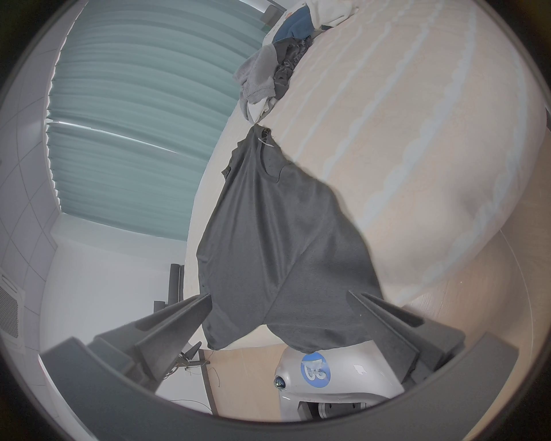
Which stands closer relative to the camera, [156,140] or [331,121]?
[331,121]

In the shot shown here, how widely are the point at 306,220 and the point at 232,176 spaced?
0.355 meters

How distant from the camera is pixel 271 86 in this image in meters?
0.299

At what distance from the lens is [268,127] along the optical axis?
0.337 m

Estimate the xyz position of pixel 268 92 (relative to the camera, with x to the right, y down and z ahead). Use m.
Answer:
(-0.015, -0.321, 0.305)

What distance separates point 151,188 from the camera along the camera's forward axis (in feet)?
5.314

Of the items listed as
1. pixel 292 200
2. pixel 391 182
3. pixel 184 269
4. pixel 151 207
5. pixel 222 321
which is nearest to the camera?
pixel 391 182

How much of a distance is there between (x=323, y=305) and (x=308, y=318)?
0.026m

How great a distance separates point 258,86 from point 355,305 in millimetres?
456

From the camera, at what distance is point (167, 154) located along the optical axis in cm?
140.8

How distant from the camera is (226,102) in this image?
4.030ft

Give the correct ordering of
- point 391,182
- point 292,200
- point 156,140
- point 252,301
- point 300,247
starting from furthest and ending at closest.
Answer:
1. point 156,140
2. point 252,301
3. point 292,200
4. point 300,247
5. point 391,182

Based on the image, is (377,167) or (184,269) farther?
(184,269)

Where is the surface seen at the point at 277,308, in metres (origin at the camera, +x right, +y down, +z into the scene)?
(0.004, 0.111, 0.170)

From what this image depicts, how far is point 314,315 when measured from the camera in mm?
133

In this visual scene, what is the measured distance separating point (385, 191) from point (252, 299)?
0.777 ft

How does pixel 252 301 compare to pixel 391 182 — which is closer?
pixel 391 182

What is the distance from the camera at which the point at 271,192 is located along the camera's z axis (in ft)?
0.818

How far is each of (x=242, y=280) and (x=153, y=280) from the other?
8.211 ft

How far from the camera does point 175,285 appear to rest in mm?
1908

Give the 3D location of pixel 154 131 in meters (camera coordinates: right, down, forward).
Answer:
(-1.291, -0.954, 1.167)

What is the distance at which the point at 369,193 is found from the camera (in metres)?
0.121

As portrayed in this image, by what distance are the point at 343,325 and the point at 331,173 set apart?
0.159 meters
